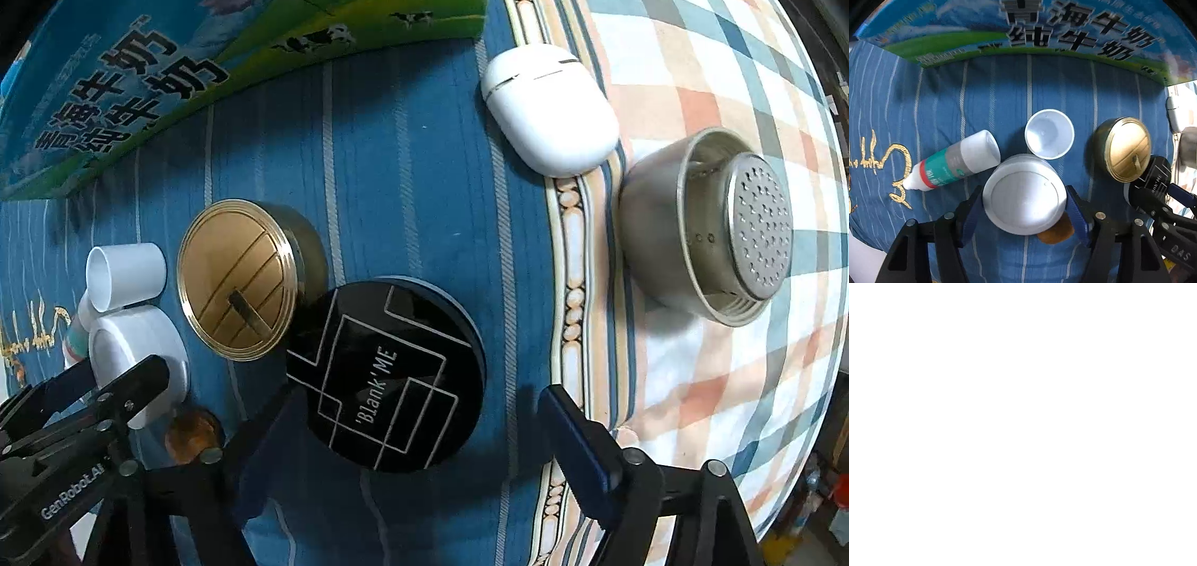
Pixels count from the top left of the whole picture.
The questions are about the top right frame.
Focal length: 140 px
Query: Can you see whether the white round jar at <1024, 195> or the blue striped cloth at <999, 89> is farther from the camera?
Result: The blue striped cloth.
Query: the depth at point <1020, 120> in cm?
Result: About 15.6 cm.
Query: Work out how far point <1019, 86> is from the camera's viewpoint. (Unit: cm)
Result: About 15.2 cm.
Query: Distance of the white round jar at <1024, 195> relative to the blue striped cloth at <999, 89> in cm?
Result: About 11.7 cm.
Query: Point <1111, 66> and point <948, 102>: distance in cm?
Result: About 21.8 cm.
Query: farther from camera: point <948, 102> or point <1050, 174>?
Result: Point <948, 102>.
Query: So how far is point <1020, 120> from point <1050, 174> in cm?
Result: About 8.0 cm.
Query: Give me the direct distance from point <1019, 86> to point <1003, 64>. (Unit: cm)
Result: About 3.6 cm.
